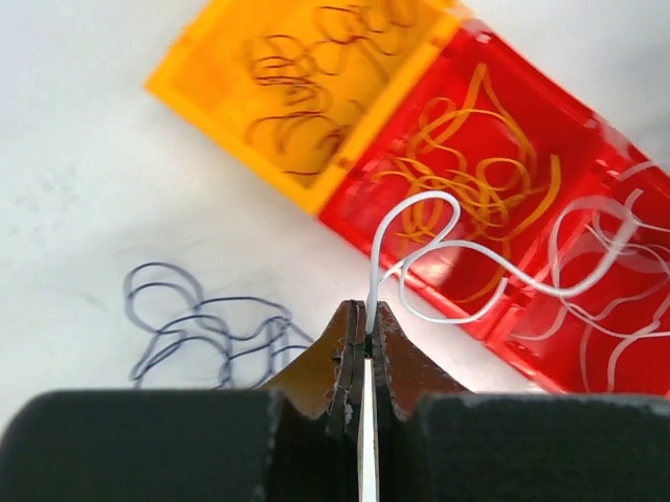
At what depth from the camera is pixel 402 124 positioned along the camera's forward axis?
0.864ft

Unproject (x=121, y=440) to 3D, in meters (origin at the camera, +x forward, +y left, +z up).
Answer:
(0.033, 0.015, -0.013)

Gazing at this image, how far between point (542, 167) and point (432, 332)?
0.143 m

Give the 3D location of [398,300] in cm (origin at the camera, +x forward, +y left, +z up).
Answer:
(33.5, -4.8, -3.7)

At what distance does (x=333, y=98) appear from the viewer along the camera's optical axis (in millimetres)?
326

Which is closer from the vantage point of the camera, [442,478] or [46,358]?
[442,478]

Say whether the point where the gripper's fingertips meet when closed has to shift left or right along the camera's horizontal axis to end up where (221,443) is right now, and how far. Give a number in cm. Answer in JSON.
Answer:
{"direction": "left", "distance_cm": 2.0}

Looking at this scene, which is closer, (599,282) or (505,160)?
(505,160)

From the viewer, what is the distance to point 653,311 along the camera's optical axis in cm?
30.8

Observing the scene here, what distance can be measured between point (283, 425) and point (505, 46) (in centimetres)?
32.4

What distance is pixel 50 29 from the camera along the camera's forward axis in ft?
1.127

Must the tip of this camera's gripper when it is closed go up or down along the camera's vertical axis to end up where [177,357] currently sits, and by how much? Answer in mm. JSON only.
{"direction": "down", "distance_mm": 58}

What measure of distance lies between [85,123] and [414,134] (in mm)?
237

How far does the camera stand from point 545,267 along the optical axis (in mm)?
255

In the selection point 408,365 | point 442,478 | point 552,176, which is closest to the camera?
point 442,478

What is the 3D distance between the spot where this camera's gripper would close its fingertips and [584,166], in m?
0.190

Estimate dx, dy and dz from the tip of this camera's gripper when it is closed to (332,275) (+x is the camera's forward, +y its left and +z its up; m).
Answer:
(0.189, 0.013, 0.002)

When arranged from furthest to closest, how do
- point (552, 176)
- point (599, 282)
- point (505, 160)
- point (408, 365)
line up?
1. point (599, 282)
2. point (505, 160)
3. point (552, 176)
4. point (408, 365)

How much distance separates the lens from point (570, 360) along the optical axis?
0.328 meters

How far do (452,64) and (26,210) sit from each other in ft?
1.029

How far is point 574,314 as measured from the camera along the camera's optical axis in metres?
0.328

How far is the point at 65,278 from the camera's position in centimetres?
34.4

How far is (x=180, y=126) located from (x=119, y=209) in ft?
0.246

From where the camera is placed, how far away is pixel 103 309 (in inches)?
13.51

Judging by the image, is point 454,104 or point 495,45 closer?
point 495,45

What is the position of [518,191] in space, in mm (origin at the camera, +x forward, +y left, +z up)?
(319, -134, 43)

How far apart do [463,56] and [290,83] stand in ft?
0.397
